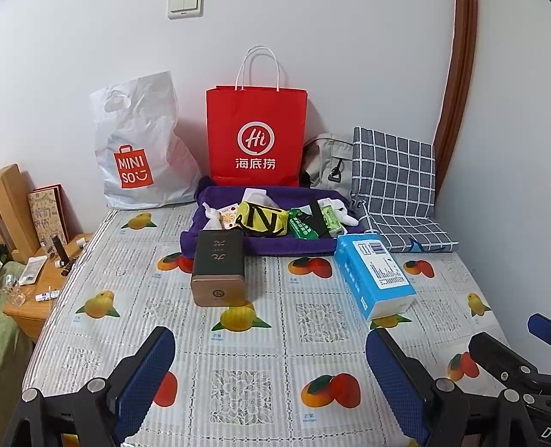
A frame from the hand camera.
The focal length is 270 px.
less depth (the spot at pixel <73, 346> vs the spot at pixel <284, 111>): The spot at pixel <73, 346>.
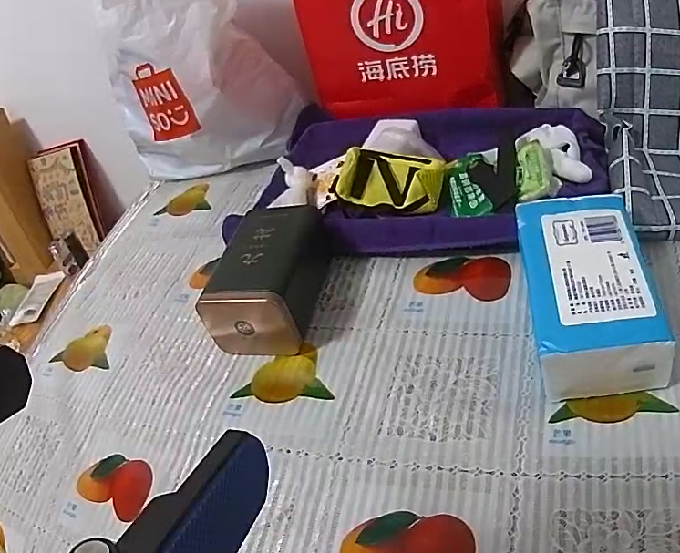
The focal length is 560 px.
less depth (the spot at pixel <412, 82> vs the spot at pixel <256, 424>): The spot at pixel <256, 424>.
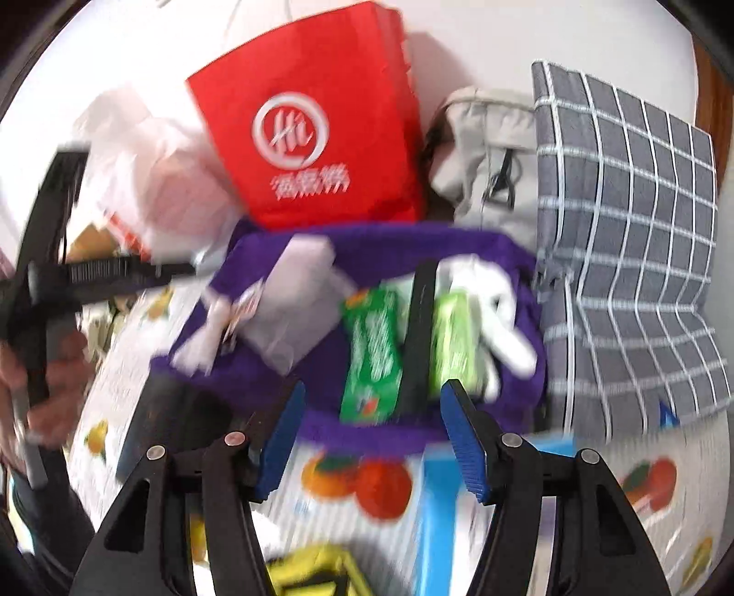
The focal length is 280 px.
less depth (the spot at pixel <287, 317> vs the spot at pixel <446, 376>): The spot at pixel <446, 376>.
